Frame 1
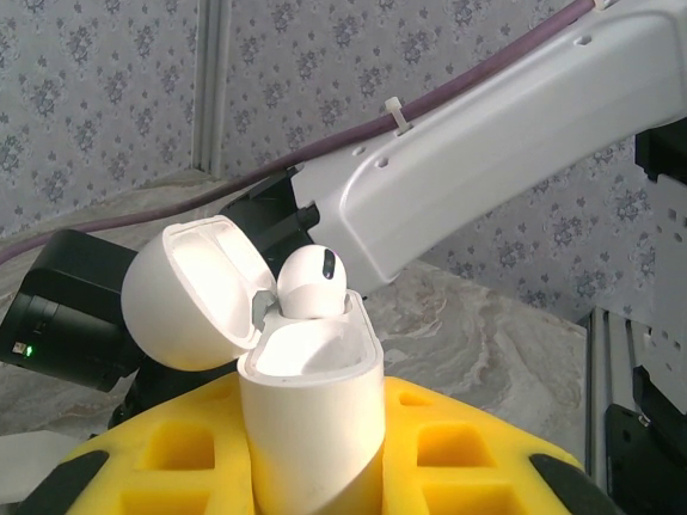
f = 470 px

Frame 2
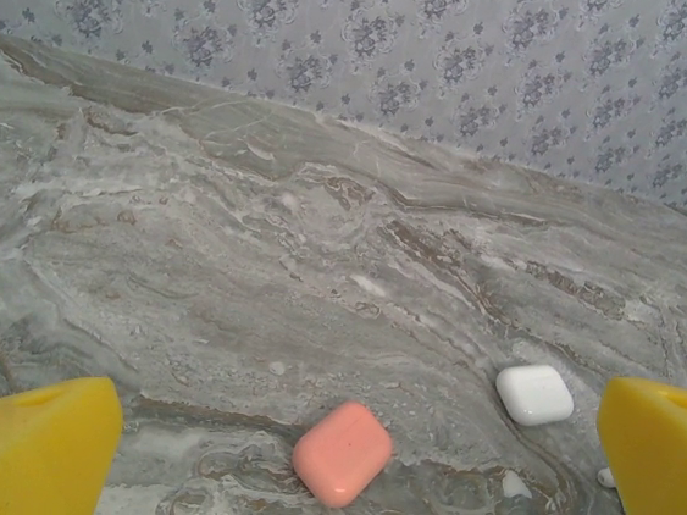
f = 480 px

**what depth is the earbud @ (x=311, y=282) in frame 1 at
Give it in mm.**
91mm.

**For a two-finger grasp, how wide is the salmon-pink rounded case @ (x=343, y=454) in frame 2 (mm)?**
59mm.

